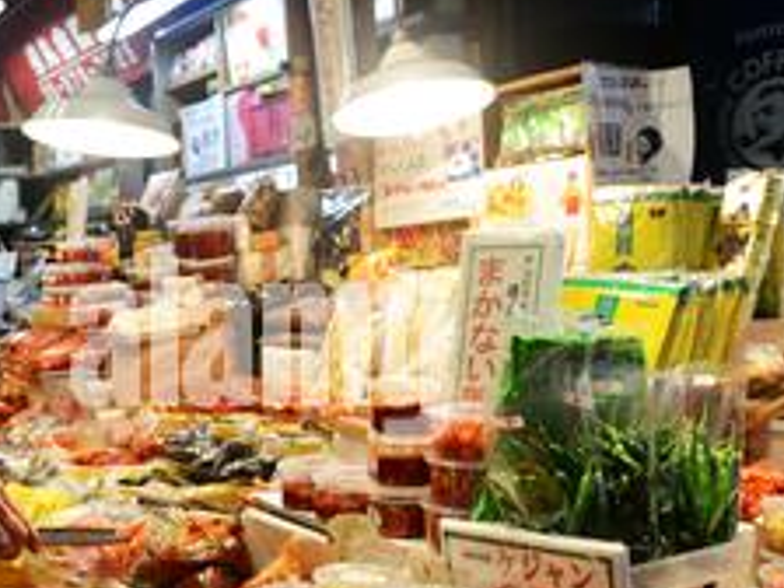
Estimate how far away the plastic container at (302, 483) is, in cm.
277.3
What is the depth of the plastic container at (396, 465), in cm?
239.6
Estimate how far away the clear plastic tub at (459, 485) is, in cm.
224.8
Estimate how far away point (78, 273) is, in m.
5.586
